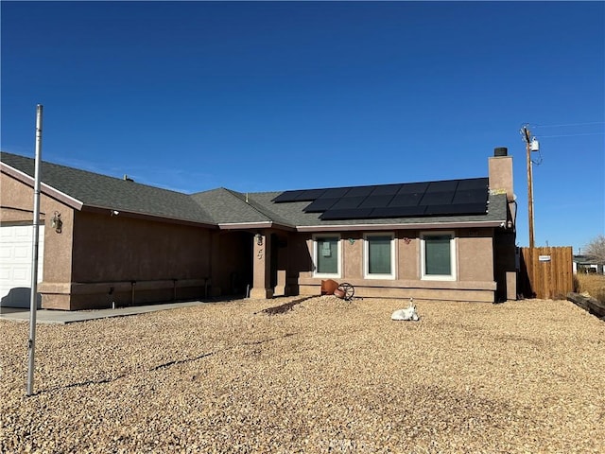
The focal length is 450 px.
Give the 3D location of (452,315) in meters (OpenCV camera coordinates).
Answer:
(3.93, 2.32, 11.70)

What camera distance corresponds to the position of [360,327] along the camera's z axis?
965 cm

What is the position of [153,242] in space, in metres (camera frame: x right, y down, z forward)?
(-4.72, 0.49, 14.16)

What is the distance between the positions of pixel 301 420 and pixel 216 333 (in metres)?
4.80

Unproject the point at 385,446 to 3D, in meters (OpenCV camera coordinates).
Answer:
(0.70, 1.85, 3.76)

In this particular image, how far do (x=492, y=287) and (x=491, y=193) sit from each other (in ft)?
14.7

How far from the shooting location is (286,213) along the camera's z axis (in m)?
18.6

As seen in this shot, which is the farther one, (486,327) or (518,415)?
(486,327)

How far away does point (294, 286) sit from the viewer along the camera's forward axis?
1702 centimetres

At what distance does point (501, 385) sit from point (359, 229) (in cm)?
1034

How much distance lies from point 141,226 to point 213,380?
9234 millimetres

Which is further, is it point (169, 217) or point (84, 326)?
point (169, 217)

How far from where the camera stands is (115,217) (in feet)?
42.2

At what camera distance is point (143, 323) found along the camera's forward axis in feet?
32.3

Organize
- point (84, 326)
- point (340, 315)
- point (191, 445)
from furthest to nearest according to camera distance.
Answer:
point (340, 315), point (84, 326), point (191, 445)

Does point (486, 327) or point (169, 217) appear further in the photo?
point (169, 217)

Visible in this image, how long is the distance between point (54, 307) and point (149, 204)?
178 inches

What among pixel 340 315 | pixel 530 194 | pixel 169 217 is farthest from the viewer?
pixel 530 194

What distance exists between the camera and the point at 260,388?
5305 millimetres

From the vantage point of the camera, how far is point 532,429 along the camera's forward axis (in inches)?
163

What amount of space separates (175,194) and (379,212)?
27.9 feet

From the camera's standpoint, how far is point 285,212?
18.8 meters

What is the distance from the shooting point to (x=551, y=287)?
53.7 feet
